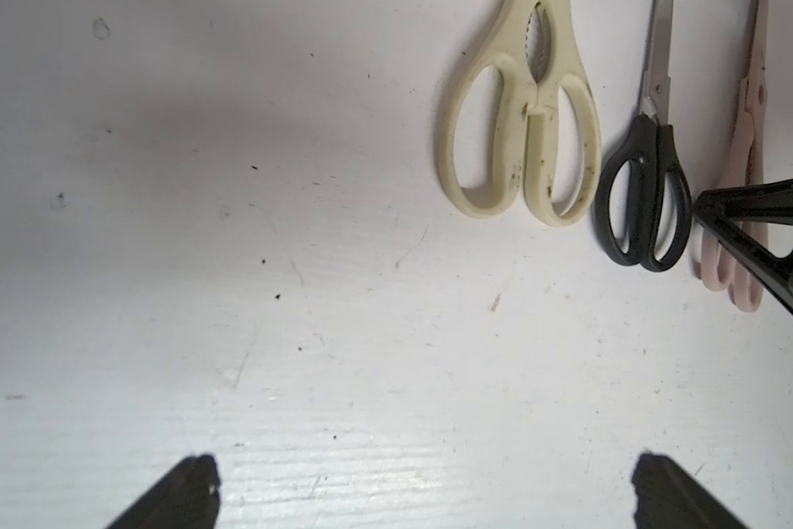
how much the gripper must go left-right, up-down and front-back for touching the cream scissors near <524, 155>? Use a full sentence. For the jaws to reach the cream scissors near <524, 155>, they need to travel 1.6 in to the right, 0.8 in up and 4.7 in forward.
how much do i slide the jaws over and up or down so they're lined up on the black scissors near <647, 149>
Use a full sentence. The end effector points straight at the black scissors near <647, 149> after shifting 4.4 in to the right and 0.4 in up.
What is the depth gap between the gripper fingertips and the black scissors near <647, 149>, along the approach direction only? Use a full sentence. The axial distance from the jaws to the black scissors near <647, 149> is 6.4 in.
